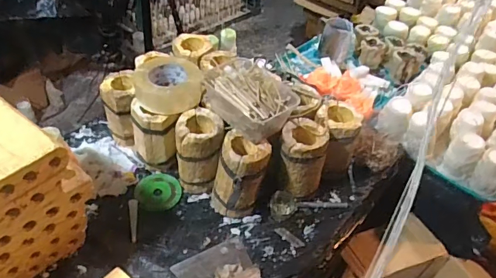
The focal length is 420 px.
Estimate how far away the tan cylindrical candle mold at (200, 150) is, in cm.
84.1
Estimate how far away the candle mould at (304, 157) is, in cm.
85.2
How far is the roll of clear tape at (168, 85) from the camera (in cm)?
84.5
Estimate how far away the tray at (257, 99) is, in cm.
81.0
